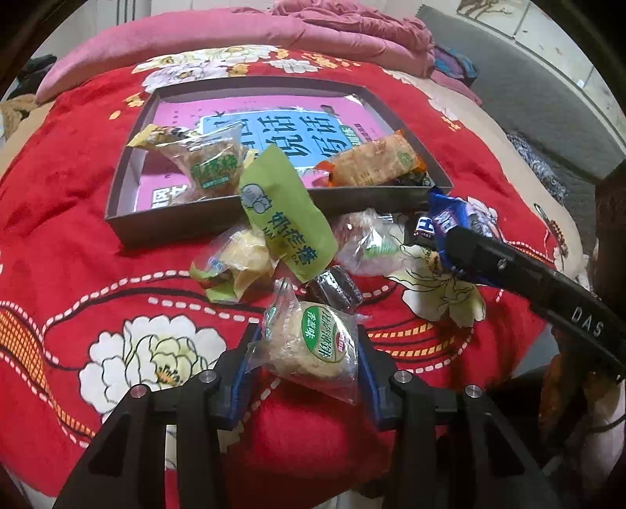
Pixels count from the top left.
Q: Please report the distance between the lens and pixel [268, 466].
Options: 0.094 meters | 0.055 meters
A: 0.094 meters
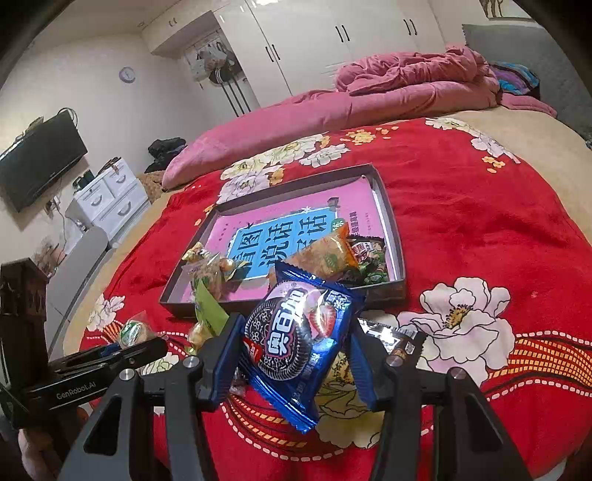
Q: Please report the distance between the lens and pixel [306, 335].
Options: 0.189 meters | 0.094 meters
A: 0.094 meters
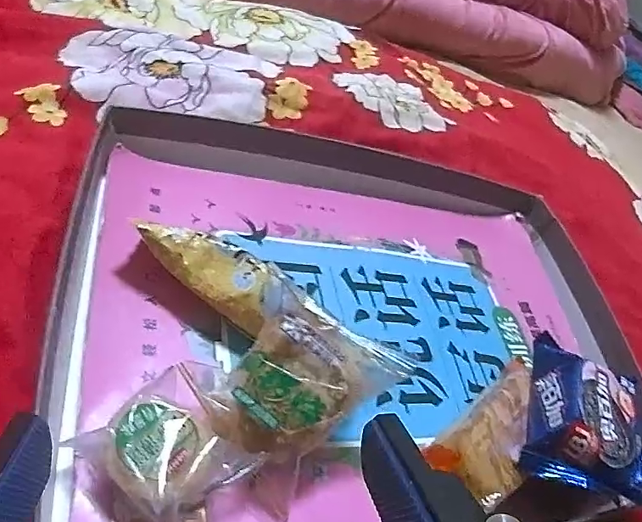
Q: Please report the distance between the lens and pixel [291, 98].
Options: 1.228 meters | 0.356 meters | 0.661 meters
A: 0.356 meters
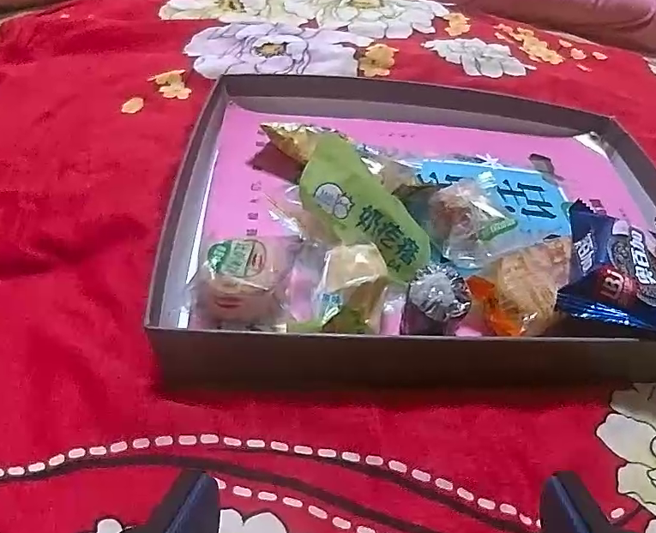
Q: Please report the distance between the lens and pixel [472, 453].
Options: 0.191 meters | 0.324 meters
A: 0.191 meters
